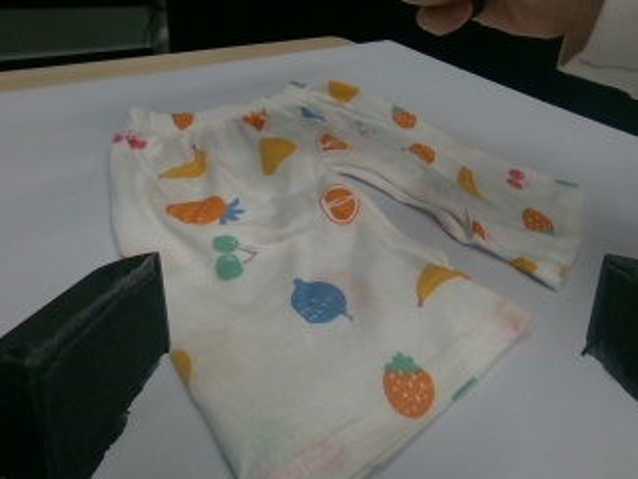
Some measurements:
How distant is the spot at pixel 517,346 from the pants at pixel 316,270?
0.110 meters.

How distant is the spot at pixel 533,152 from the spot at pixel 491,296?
0.241 meters.

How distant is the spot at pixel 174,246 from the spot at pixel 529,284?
0.204 meters.

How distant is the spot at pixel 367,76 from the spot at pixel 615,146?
0.285 meters.

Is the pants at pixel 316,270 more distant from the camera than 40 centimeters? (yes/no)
No.

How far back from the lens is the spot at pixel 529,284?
0.253 meters.

